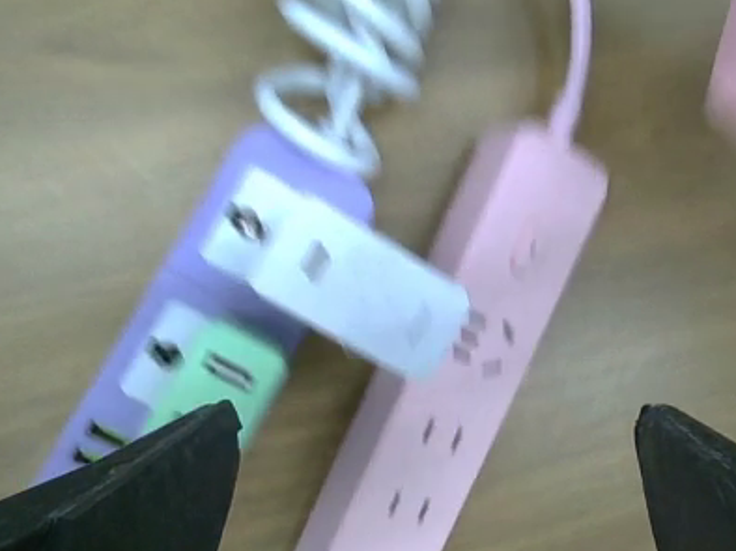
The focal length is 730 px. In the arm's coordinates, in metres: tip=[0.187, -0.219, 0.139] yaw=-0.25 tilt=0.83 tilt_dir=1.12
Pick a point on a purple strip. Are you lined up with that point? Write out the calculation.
Purple strip: at (120, 381)
Going straight down, the gripper lands at: (407, 384)
Offset right in the image ≈ -0.087 m
Offset up in the image ≈ -0.004 m
Image right, in the arm's axes = (cos(yaw), sin(yaw)) = (cos(-0.25), sin(-0.25)) = (0.969, -0.247)
Image up, in the arm's axes = (-sin(yaw), cos(yaw)) = (0.247, 0.969)
Move = offset right * image right + offset up * image up = -0.087 * (0.969, -0.247) + (-0.004) * (0.247, 0.969) = (-0.085, 0.018) m
Target = tip + move = (0.187, -0.219) + (-0.085, 0.018) = (0.102, -0.201) m
Distance to move = sqrt((-0.085)^2 + 0.018^2) = 0.087 m
Lined up (within 0.02 m)? 0.087 >= 0.02, so no
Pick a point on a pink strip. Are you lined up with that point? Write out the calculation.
Pink strip: at (462, 387)
Going straight down, the gripper lands at: (407, 384)
Offset right in the image ≈ 0.025 m
Offset up in the image ≈ -0.009 m
Image right, in the arm's axes = (cos(yaw), sin(yaw)) = (cos(-0.25), sin(-0.25)) = (0.969, -0.247)
Image up, in the arm's axes = (-sin(yaw), cos(yaw)) = (0.247, 0.969)
Move = offset right * image right + offset up * image up = 0.025 * (0.969, -0.247) + (-0.009) * (0.247, 0.969) = (0.022, -0.015) m
Target = tip + move = (0.187, -0.219) + (0.022, -0.015) = (0.209, -0.234) m
Distance to move = sqrt(0.022^2 + (-0.015)^2) = 0.027 m
Lined up (within 0.02 m)? 0.027 >= 0.02, so no
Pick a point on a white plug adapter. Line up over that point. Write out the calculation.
White plug adapter: at (348, 282)
Going straight down, the gripper lands at: (407, 384)
Offset right in the image ≈ -0.015 m
Offset up in the image ≈ 0.028 m
Image right, in the arm's axes = (cos(yaw), sin(yaw)) = (cos(-0.25), sin(-0.25)) = (0.969, -0.247)
Image up, in the arm's axes = (-sin(yaw), cos(yaw)) = (0.247, 0.969)
Move = offset right * image right + offset up * image up = -0.015 * (0.969, -0.247) + 0.028 * (0.247, 0.969) = (-0.008, 0.031) m
Target = tip + move = (0.187, -0.219) + (-0.008, 0.031) = (0.179, -0.188) m
Distance to move = sqrt((-0.008)^2 + 0.031^2) = 0.032 m
Lined up to begin with (within 0.02 m)? 0.032 >= 0.02, so no
